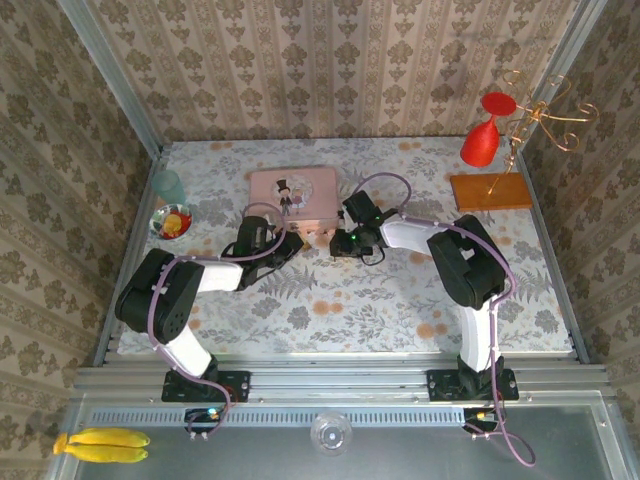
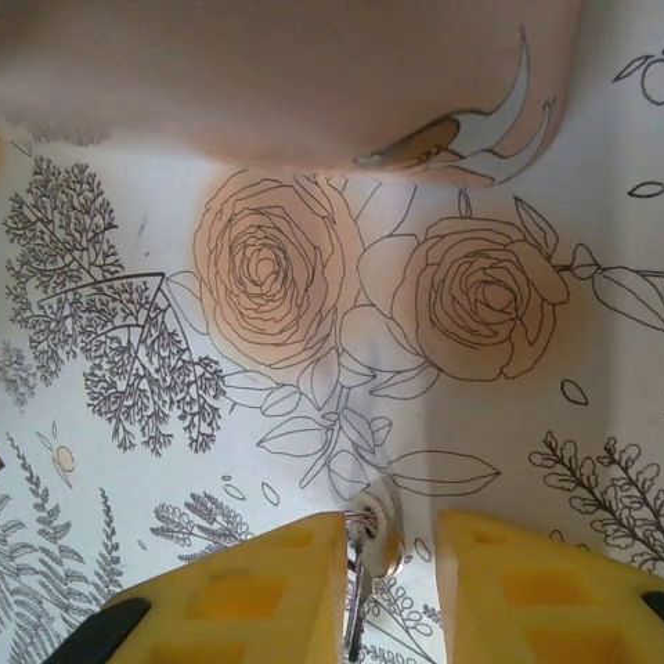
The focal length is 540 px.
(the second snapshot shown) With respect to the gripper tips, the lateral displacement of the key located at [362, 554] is 0.5 cm left.
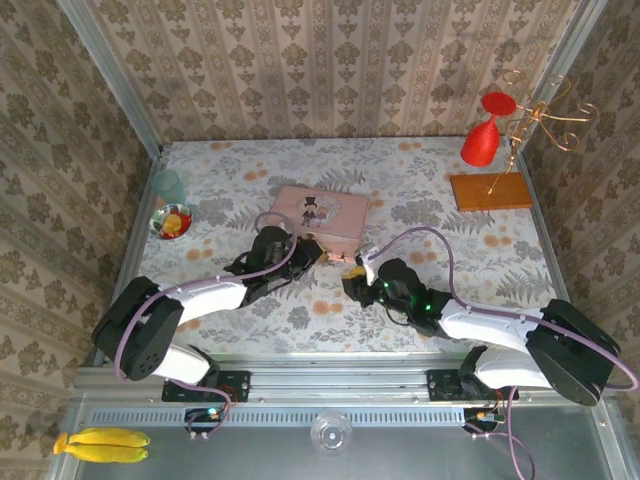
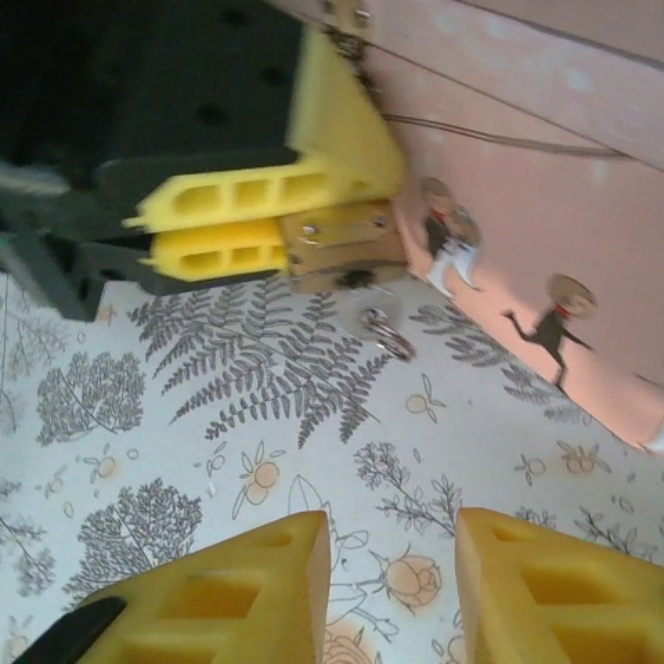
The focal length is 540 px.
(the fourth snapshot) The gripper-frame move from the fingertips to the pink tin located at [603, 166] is 4.2 cm right, 5.6 cm up and 4.1 cm forward.
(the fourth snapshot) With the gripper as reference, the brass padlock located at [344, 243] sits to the left.
